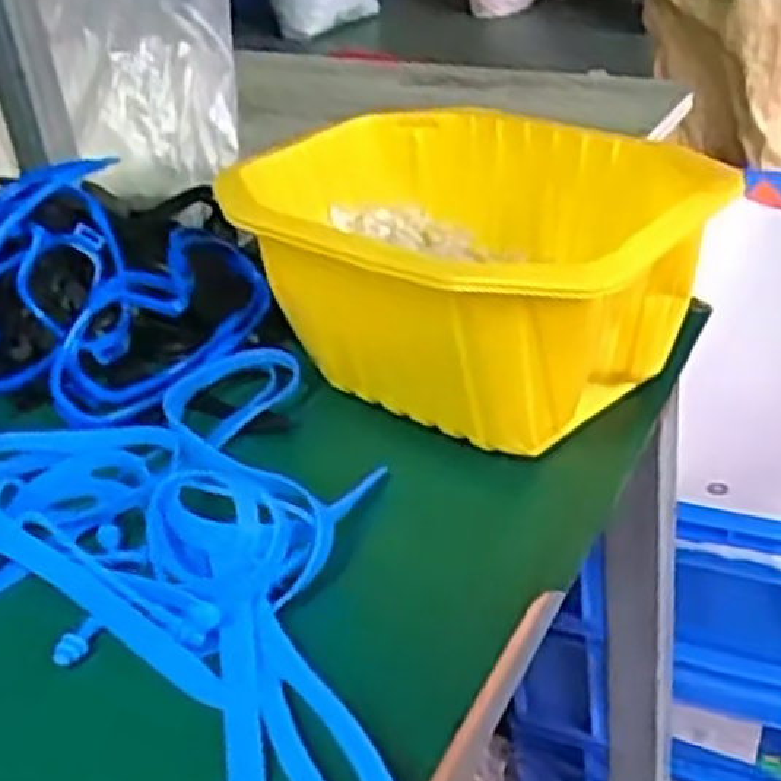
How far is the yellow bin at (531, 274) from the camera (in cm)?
60.4
